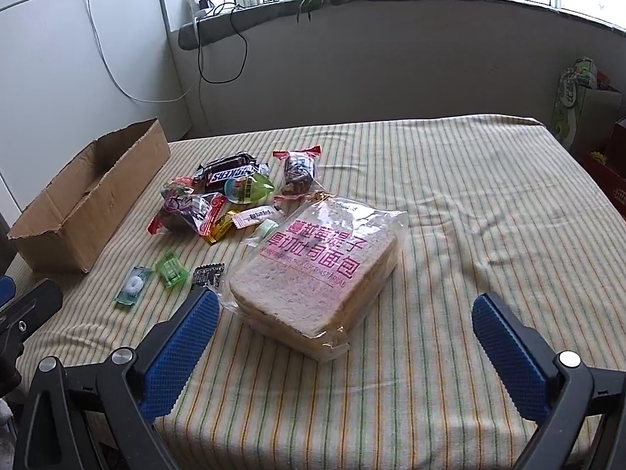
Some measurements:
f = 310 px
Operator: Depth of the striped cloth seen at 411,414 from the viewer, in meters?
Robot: 0.139 meters
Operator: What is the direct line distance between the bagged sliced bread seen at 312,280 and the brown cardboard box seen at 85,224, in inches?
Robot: 10.1 inches
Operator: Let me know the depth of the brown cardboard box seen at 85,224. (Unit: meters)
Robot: 0.235 meters
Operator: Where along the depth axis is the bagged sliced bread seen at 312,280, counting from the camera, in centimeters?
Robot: 17.5 centimeters
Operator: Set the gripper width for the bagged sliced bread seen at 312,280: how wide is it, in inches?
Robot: 3.4 inches
